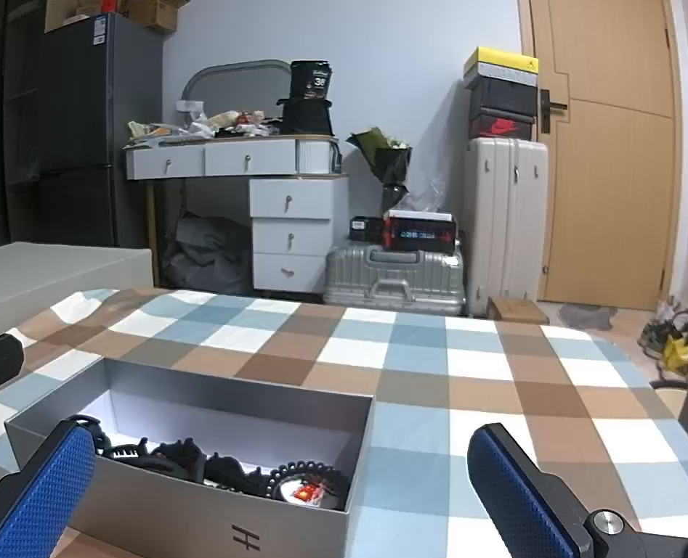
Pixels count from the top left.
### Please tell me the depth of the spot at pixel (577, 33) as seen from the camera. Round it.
177 centimeters.

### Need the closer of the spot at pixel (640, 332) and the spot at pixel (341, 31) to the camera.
The spot at pixel (640, 332).

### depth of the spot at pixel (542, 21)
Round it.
179 centimeters.

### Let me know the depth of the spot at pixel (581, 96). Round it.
185 centimeters.

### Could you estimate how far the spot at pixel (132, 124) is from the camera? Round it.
190 centimeters.

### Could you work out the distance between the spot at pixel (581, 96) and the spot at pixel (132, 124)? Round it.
220 centimeters.

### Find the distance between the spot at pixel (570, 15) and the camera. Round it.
175 centimeters.

